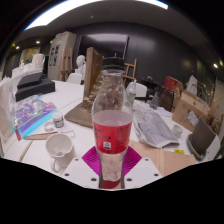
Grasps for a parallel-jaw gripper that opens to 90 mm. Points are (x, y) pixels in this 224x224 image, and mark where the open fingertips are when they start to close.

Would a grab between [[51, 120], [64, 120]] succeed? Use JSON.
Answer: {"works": true}

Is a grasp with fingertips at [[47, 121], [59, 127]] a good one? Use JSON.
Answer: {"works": false, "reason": "slips"}

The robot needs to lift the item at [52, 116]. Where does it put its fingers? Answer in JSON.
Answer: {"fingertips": [[51, 121], [65, 118]]}

